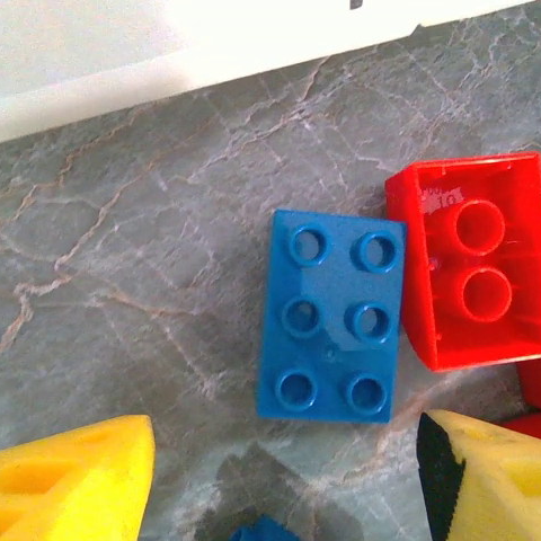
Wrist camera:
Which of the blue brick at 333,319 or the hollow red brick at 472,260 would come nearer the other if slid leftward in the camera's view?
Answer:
The hollow red brick.
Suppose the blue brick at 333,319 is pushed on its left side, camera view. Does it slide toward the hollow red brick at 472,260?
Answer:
Yes.
